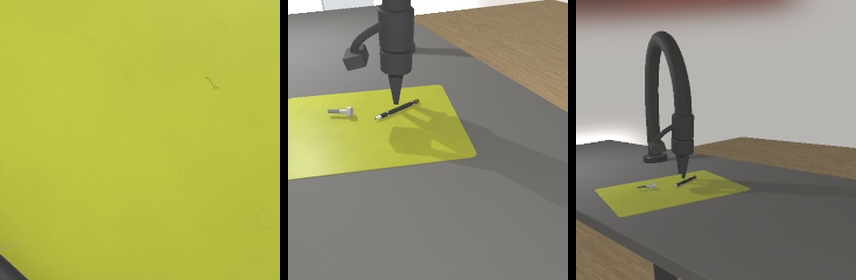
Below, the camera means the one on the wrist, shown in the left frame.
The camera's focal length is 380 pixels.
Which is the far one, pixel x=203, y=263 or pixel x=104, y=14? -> Pixel x=203, y=263
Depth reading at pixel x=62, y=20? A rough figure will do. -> 4 in
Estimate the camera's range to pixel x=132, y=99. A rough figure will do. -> 4 in
